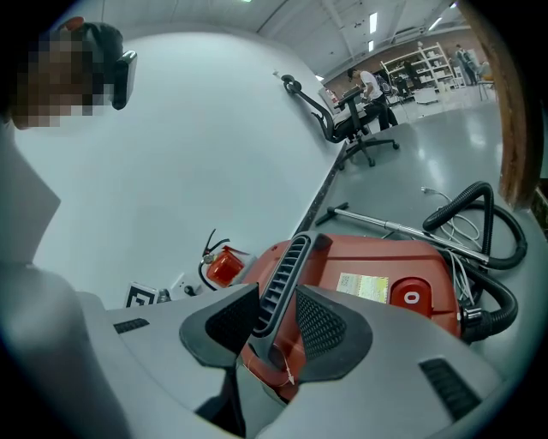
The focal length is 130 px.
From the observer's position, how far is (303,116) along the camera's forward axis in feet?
3.663

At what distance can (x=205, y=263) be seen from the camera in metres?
0.456

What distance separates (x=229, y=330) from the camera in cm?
6.3

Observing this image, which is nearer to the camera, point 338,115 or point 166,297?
point 166,297

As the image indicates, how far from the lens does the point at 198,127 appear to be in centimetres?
51.1

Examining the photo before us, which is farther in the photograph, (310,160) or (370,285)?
(310,160)

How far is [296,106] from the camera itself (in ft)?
3.506

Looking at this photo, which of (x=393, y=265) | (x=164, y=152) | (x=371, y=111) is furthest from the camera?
(x=371, y=111)

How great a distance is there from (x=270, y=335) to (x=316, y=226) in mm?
850

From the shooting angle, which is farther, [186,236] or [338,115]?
[338,115]

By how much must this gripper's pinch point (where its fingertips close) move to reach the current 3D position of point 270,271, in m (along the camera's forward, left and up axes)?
(0.055, 0.002, -0.015)

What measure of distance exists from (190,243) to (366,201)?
3.286ft

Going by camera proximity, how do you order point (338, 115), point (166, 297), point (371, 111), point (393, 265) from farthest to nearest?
point (338, 115) → point (371, 111) → point (166, 297) → point (393, 265)

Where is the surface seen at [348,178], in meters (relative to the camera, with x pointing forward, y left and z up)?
(1.087, -0.665, 0.374)

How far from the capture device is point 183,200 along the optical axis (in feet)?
1.533

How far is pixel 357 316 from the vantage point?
53 millimetres

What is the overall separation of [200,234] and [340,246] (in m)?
0.533

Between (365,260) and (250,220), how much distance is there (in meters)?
0.585

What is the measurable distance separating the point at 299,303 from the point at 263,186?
2.265 ft

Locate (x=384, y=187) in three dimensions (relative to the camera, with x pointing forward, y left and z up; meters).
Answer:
(0.720, -0.723, 0.215)

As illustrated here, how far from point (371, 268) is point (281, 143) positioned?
3.165 ft

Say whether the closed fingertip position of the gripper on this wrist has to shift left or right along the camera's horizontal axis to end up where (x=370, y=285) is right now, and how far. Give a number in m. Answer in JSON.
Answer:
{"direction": "right", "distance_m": 0.090}

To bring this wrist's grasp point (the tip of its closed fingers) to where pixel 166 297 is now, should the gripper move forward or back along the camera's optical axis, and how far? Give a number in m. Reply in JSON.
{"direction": "forward", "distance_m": 0.093}

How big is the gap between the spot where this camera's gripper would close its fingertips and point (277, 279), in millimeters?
16

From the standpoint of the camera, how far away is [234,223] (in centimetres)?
59.8

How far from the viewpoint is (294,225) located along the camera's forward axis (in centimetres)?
83.8

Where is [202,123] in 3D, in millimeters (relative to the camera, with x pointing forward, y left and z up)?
(524, 385, 495)
